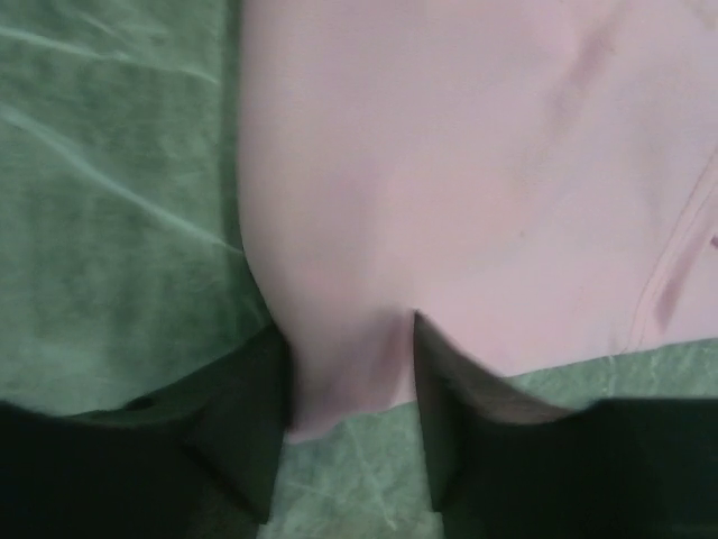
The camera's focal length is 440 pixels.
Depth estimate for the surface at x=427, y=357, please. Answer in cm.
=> Around 10.6 cm.
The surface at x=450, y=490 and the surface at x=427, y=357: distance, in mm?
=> Roughly 32 mm in a straight line.
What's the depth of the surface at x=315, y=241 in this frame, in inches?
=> That's 5.6 in.
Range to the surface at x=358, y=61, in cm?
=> About 12.7 cm.
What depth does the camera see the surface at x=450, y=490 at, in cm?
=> The surface at x=450, y=490 sits about 8.0 cm away.
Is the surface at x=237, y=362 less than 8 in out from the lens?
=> yep
